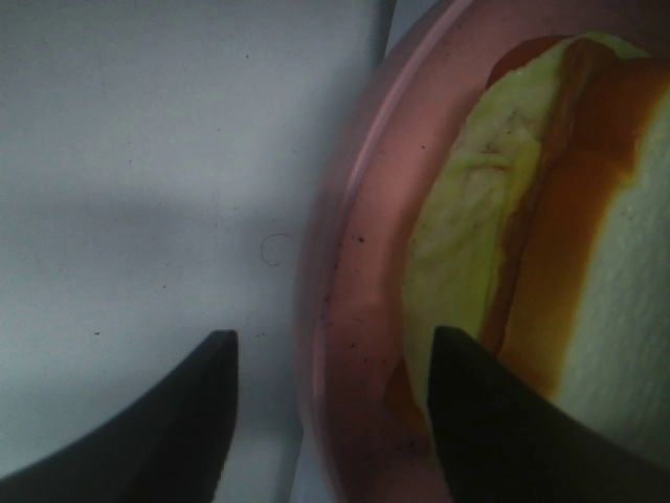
How far do I shift left or right to line up with the pink plate located at (420, 96)? Reply in plain English. That's 1.0 inches to the right.
Could you estimate how far the pink plate located at (420, 96) is from the camera? Reply in plain English. That's 6.1 inches.
Work out whether, in its camera frame, the gripper shifts up or down to point straight at the pink plate located at (420, 96). Reply in plain English. Go up.
